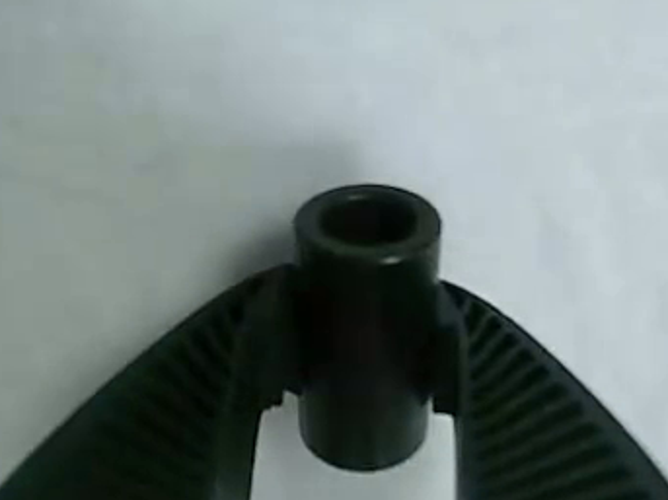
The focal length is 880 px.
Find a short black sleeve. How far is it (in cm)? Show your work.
Location: (371, 393)
Endpoints: (375, 185), (375, 469)
Span in the image = 469 − 185 = 284 px
Actual span ≈ 4.0 cm
Depth = focal length × actual span ÷ span in the image = 880 × 4.0 ÷ 284 = 12.4 cm
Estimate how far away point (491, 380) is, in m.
0.10
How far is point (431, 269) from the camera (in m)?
0.11
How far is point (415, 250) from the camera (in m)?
0.11
